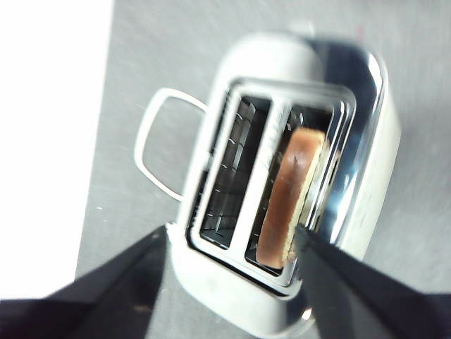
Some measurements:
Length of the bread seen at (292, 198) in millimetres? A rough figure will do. 109 mm
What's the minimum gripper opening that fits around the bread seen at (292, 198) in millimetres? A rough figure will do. 25 mm
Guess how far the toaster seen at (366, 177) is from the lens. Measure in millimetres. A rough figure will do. 258 mm
